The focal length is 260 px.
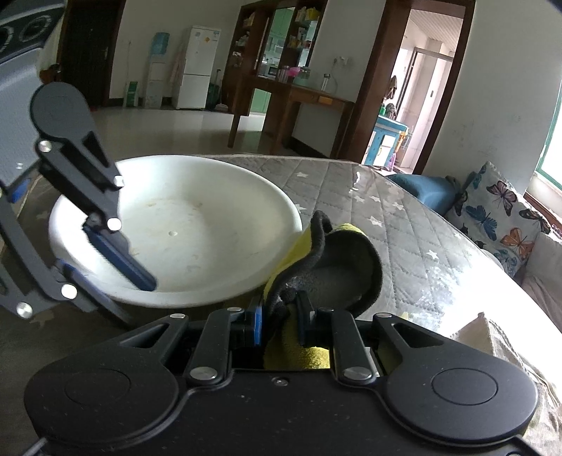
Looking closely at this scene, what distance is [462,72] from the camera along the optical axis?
50.21 inches

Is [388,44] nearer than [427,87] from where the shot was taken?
Yes

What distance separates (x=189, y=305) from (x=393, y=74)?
3.80 meters

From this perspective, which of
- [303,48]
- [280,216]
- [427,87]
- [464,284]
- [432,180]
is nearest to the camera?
[280,216]

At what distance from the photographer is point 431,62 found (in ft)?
9.43

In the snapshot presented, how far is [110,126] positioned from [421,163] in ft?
10.86

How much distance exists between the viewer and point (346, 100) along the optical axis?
6.913 feet

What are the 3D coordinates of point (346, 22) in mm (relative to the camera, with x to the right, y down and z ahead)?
(658, -2126, 1963)

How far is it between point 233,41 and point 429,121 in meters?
3.48

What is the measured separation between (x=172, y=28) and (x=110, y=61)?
1.12m

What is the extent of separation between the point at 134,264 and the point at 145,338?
7.6 cm

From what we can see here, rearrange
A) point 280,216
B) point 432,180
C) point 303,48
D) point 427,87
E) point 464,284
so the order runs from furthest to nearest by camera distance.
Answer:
point 427,87 > point 303,48 > point 432,180 > point 464,284 > point 280,216

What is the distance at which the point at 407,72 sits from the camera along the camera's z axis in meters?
3.02

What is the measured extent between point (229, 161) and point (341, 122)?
2.16 meters

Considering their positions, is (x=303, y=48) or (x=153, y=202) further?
(x=303, y=48)

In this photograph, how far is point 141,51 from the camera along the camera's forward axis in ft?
9.79

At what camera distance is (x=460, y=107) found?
1378 millimetres

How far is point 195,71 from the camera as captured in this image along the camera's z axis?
3327 mm

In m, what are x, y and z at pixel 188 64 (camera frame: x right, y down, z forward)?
(-1.397, -2.561, 3.210)

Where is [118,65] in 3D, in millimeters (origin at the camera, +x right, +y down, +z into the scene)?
(-2574, -2656, 2944)

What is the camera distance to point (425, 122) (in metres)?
3.37

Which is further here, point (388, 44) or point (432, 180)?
point (388, 44)

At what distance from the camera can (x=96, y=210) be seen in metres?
0.12
